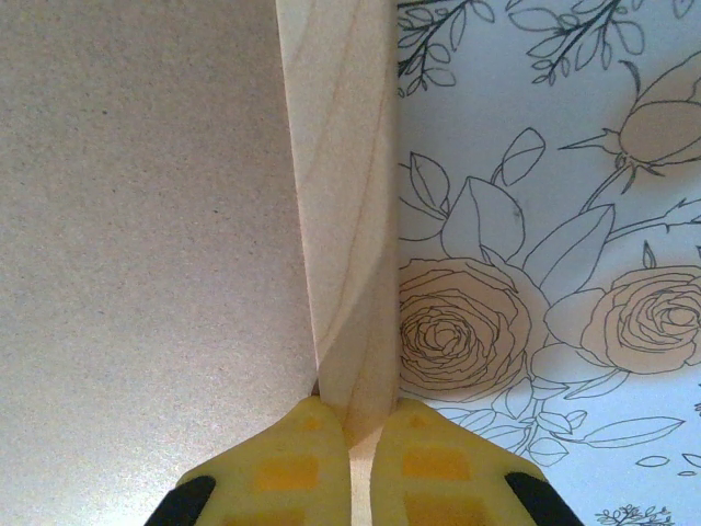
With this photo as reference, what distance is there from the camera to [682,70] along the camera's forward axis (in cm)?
6.4

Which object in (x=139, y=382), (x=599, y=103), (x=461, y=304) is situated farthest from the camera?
(x=139, y=382)

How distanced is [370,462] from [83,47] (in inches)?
3.42

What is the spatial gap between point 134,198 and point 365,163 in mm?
51

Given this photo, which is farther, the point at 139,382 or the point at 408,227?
the point at 139,382

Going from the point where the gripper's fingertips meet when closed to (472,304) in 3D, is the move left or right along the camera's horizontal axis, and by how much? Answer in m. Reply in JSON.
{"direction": "right", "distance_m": 0.023}

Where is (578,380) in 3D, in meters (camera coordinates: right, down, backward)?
(0.049, 0.026, -0.093)

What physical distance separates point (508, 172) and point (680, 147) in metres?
0.027

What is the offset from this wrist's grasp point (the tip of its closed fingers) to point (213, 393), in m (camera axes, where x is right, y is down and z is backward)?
(-0.038, -0.001, -0.018)

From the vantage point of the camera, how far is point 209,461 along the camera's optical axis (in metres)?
0.068

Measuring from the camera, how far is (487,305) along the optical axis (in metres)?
0.088

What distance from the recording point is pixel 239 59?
72 millimetres

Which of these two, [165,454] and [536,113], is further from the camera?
[165,454]

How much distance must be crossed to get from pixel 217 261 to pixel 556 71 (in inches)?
2.87

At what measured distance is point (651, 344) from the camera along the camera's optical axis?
8.6cm

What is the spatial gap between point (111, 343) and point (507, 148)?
0.103 metres

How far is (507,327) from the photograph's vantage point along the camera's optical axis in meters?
0.089

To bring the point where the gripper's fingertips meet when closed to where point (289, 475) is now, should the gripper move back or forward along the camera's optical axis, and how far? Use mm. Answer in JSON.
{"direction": "back", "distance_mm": 26}

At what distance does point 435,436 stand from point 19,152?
100 millimetres

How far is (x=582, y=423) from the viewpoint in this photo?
9.8 cm

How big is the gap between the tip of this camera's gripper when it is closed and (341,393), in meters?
0.009

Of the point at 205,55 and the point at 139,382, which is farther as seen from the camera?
the point at 139,382

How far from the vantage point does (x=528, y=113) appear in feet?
0.230

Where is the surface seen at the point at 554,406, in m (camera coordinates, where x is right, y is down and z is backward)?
(0.046, 0.033, -0.097)

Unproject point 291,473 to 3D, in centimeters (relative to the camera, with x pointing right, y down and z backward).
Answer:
(-1.0, 3.3, -6.7)

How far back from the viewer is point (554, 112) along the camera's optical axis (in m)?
0.070

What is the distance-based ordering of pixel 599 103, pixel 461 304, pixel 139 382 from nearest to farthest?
pixel 599 103 < pixel 461 304 < pixel 139 382
